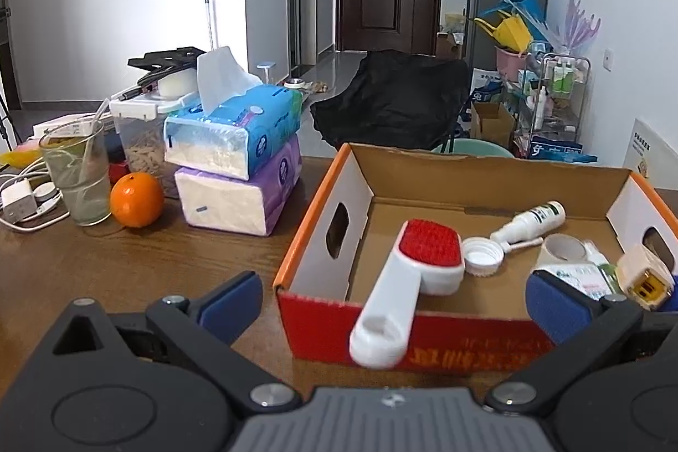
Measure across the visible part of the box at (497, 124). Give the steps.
Real span ~ 22.5 cm
Edge pixels: (472, 119), (513, 128)
Span in the image = sqrt((513 - 472)**2 + (128 - 119)**2) = 42 px
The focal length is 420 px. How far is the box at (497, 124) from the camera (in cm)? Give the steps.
Depth = focal length * real span / span in the image = 420 * 22.5 / 42 = 225.0 cm
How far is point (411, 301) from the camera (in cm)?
22.2
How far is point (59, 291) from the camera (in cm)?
28.9
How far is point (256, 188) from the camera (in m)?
0.373
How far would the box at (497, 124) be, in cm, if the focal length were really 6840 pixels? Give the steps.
Depth = focal length * real span / span in the image = 6840 * 22.5 / 42 = 3664.3 cm
